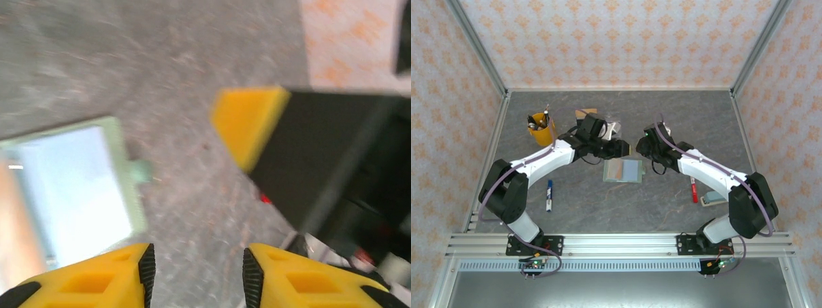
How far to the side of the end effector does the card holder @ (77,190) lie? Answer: Measured sideways from the fingers, the position of the card holder @ (77,190) is 91 millimetres left.
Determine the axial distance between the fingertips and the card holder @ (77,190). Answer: The forward distance from the fingertips along the tool axis to the card holder @ (77,190) is 97 millimetres.
